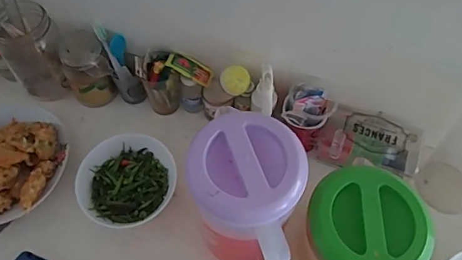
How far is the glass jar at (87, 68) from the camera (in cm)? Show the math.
Opposite edges: (72, 29), (99, 107)
Physical size ~ 13.8 cm
Size in pixels = sqrt((99 - 72)**2 + (107 - 29)**2) = 83 px
Focal length ~ 430 px
Depth = focal length * physical size / size in pixels = 430 * 13.8 / 83 = 71.5 cm
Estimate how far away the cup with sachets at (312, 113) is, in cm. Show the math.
Opposite edges: (300, 82), (307, 151)
Physical size ~ 10.7 cm
Size in pixels = sqrt((307 - 300)**2 + (151 - 82)**2) = 69 px
Depth = focal length * physical size / size in pixels = 430 * 10.7 / 69 = 66.7 cm
